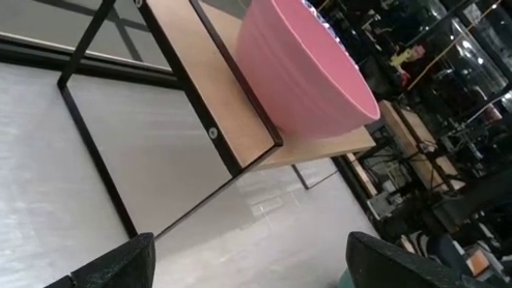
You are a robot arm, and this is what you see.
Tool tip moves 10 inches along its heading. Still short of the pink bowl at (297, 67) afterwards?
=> No.
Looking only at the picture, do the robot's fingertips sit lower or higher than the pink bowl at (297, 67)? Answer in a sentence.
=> The robot's fingertips are lower in the picture.
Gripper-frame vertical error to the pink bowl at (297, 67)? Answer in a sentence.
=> In the end effector frame, the vertical misalignment between the approach axis and the pink bowl at (297, 67) is 2.2 inches up.
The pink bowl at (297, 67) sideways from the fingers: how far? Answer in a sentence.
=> The left/right gap between the gripper fingers and the pink bowl at (297, 67) measures 1.6 inches right.
